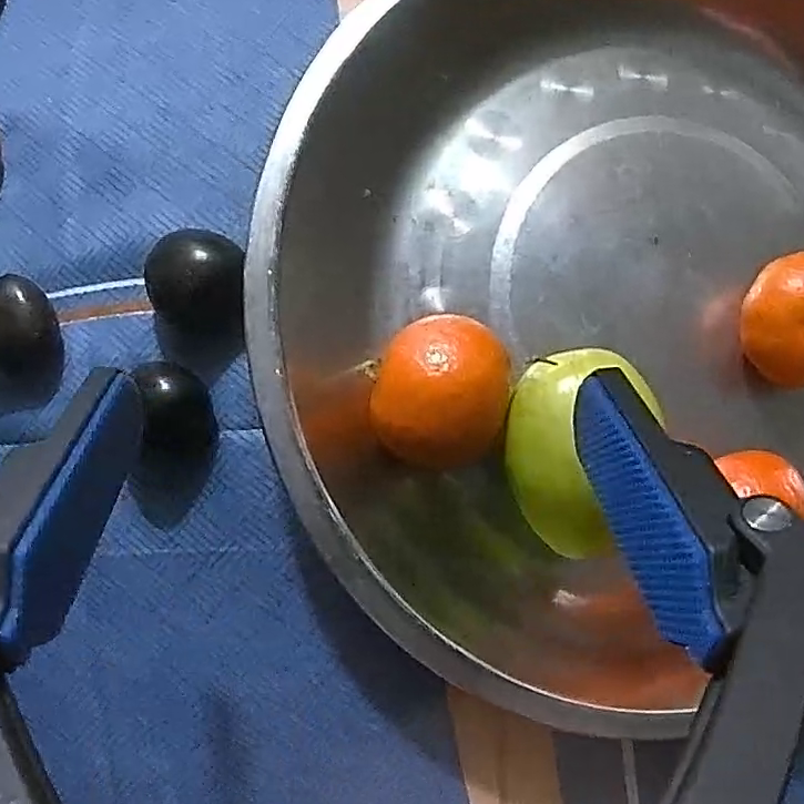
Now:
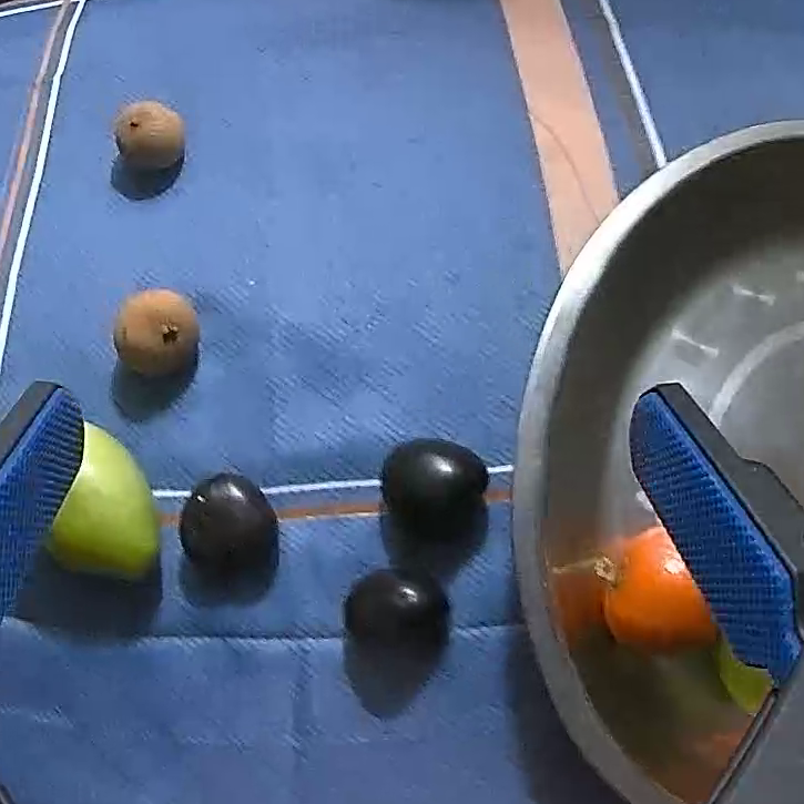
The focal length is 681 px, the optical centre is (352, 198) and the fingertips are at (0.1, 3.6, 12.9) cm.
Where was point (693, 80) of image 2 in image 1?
out of view
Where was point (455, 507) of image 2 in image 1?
[208, 293]
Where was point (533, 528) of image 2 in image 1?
[265, 310]
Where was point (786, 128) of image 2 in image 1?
out of view
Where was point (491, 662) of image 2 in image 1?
[263, 471]
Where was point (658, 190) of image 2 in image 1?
out of view
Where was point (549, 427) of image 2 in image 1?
[286, 207]
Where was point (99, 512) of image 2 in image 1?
out of view
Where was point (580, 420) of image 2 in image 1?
[335, 209]
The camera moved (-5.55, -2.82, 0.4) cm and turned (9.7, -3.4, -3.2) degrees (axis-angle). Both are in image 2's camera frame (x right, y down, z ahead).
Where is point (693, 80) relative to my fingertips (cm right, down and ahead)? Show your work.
Match in image 1: out of view, so can't triangulate
Depth ≈ 24.8 cm
Right of the camera ≈ 13.8 cm
Down from the camera ≈ -4.8 cm
From the fingertips = (right, down, depth) − fingertips = (13.8, -4.8, 24.8) − (0.1, 3.6, 12.9) = (13.7, -8.4, 11.9) cm
If I closed now, would that point be between the fingertips? no
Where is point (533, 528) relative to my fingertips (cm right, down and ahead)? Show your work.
Match in image 1: (265, 310)
Lens distortion: too large to triangulate
Depth ≈ 14.2 cm
Right of the camera ≈ 4.3 cm
Down from the camera ≈ 7.7 cm
From the fingertips = (right, down, depth) − fingertips = (4.3, 7.7, 14.2) − (0.1, 3.6, 12.9) = (4.2, 4.1, 1.3) cm
If I closed now, would that point be between the fingertips? no
